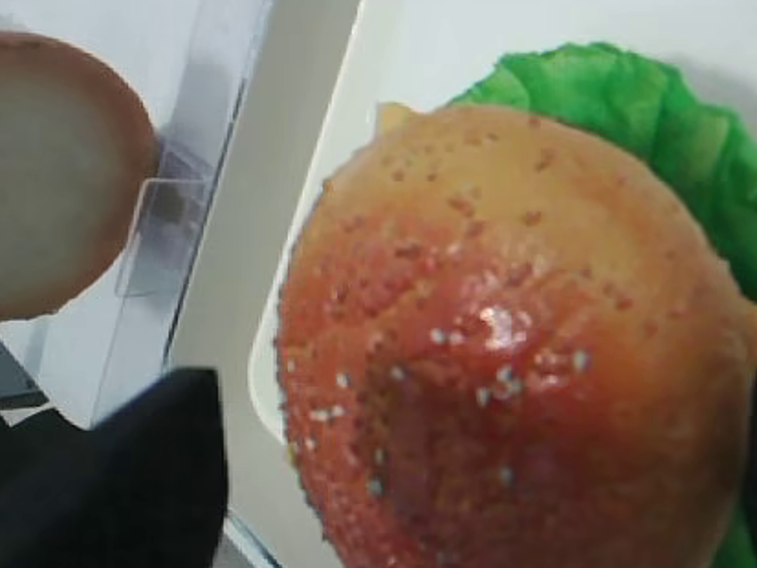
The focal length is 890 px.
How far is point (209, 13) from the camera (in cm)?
30.1
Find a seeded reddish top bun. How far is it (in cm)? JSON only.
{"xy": [521, 343], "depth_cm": 12.3}
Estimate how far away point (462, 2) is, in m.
0.235
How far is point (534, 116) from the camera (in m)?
0.146
